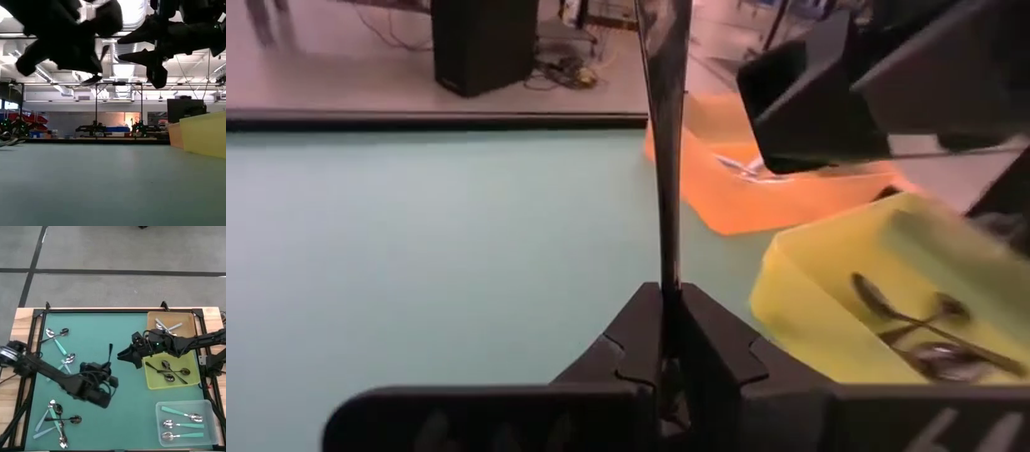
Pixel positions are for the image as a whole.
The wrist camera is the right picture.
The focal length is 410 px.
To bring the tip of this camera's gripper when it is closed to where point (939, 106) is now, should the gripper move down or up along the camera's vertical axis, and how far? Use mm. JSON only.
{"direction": "up", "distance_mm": 51}

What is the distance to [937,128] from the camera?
106mm

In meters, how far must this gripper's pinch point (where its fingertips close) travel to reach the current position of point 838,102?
0.093

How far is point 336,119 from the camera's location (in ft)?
1.194

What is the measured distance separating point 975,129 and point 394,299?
29.1 centimetres

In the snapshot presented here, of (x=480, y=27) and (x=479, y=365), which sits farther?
(x=480, y=27)

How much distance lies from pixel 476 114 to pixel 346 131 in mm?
119

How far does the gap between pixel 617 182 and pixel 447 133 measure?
18.0cm

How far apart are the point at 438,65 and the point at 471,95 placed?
0.233m

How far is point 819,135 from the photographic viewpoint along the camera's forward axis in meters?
0.138

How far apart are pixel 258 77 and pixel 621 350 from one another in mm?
2662

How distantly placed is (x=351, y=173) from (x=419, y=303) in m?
0.157

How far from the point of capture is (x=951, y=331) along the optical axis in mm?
358

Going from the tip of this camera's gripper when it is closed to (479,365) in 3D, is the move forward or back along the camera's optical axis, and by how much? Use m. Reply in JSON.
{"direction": "forward", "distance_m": 0.126}

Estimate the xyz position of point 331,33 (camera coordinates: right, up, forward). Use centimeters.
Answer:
(-180.0, 118.1, 241.0)

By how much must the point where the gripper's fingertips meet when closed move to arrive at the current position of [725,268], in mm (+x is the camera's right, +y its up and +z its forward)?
(73, -14, 250)

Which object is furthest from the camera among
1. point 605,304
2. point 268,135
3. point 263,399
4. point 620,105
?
point 620,105

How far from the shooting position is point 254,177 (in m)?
0.307

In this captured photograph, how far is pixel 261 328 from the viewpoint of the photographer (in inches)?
8.78

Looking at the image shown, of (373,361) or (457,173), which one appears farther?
(457,173)

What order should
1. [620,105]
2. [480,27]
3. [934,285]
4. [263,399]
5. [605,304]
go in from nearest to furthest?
[263,399] → [605,304] → [934,285] → [480,27] → [620,105]

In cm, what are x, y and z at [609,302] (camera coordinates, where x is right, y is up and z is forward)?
(-1.7, -5.2, 29.6)

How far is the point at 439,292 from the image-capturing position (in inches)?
10.55

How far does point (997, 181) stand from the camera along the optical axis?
71.4 cm

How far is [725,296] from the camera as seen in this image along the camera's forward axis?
331 millimetres

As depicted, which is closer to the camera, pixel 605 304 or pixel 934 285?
pixel 605 304

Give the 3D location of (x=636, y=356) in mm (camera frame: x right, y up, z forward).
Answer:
(1, -21, 66)
